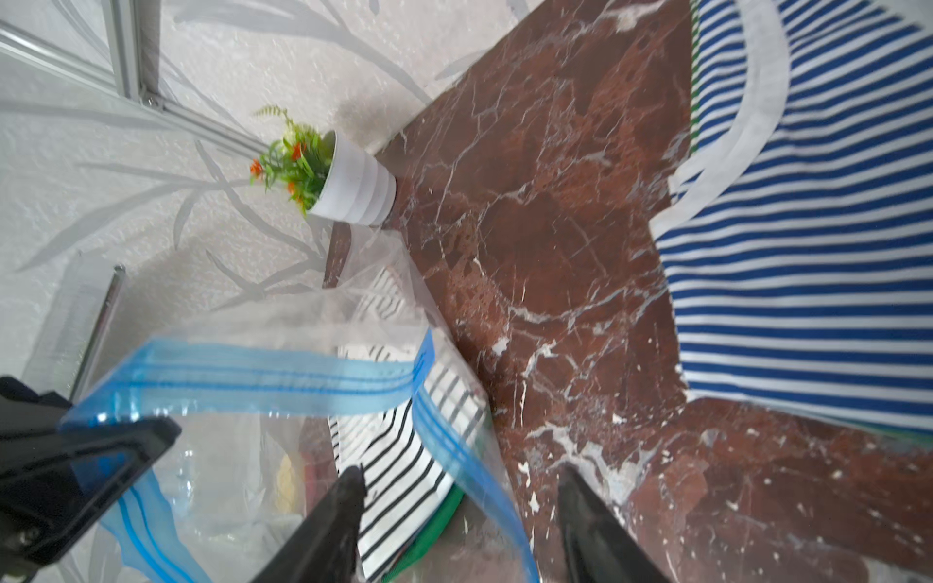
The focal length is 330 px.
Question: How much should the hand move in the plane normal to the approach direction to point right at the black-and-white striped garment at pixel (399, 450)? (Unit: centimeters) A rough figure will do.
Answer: left by 6, down by 20

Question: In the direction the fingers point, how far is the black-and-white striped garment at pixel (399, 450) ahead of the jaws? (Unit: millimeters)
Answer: 175

